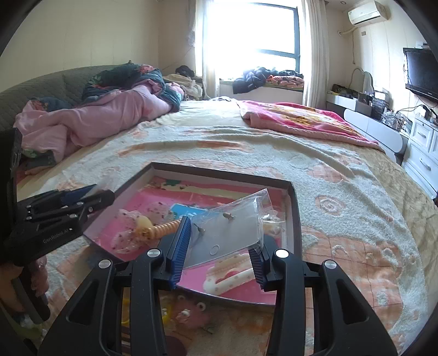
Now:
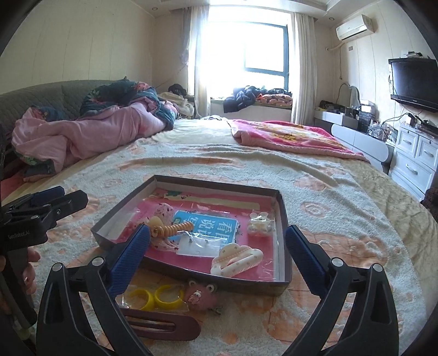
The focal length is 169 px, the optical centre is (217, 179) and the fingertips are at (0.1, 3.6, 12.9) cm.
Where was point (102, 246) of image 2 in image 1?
[92, 245]
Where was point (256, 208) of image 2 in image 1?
[264, 202]
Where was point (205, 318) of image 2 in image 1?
[195, 336]
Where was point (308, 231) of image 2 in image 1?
[323, 233]
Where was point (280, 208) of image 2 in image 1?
[292, 203]
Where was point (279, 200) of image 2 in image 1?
[291, 194]
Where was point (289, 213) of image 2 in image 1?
[302, 209]
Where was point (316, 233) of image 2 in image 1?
[331, 235]
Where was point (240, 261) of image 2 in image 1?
[239, 275]
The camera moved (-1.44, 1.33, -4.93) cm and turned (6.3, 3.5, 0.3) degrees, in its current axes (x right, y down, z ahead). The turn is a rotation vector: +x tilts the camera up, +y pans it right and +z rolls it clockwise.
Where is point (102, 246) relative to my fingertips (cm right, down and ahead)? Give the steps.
In image 1: (92, 245)
Lens distortion: too large to triangulate
Depth ≈ 21.5 cm
Right of the camera ≈ -18.9 cm
Down from the camera ≈ 11.0 cm
Offset = (right, down, depth) − fingertips = (-18.9, 11.0, 21.5) − (0.1, 3.6, 12.9) = (-19.0, 7.4, 8.6) cm
Would the fingertips close on that exact spot? no
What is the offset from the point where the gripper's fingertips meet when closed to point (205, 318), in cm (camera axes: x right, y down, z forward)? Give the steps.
In image 1: (195, 336)
Lens distortion: too large to triangulate
Depth ≈ 14.3 cm
Right of the camera ≈ -1.3 cm
Down from the camera ≈ 15.9 cm
Offset = (right, down, depth) − fingertips = (-1.3, 15.9, 14.3) − (0.1, 3.6, 12.9) = (-1.4, 12.3, 1.4) cm
Would the fingertips close on that exact spot? no
